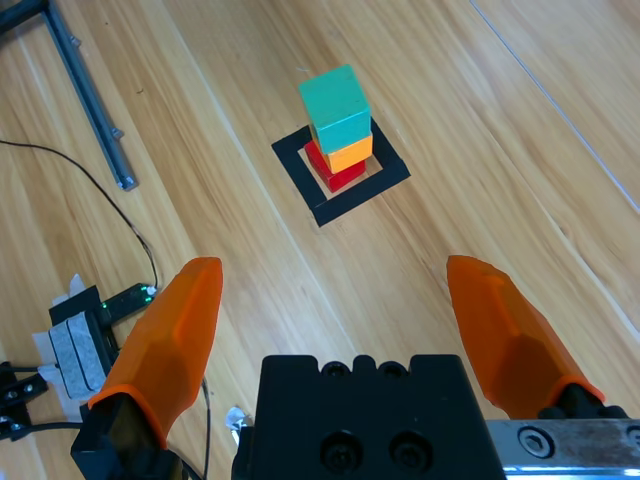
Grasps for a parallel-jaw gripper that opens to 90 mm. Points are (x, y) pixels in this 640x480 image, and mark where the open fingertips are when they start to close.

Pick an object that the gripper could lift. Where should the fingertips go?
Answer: [[298, 138], [375, 105]]

